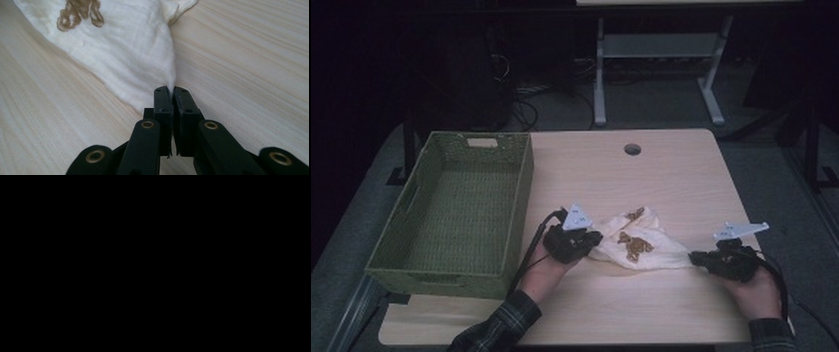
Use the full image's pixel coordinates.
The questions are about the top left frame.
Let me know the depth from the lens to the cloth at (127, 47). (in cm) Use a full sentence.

The depth of the cloth at (127, 47) is 13.3 centimeters.

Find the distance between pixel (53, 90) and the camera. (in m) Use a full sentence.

From where the picture was taken, pixel (53, 90) is about 0.140 meters away.

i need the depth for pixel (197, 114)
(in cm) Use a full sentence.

Pixel (197, 114) lies at roughly 7.0 centimeters from the camera.

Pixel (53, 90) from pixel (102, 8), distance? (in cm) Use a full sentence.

Pixel (53, 90) and pixel (102, 8) sit about 9.0 centimeters from each other.

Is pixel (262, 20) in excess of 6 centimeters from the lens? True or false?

True

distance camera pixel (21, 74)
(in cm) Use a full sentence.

The distance from the camera to pixel (21, 74) is 15.3 centimeters.

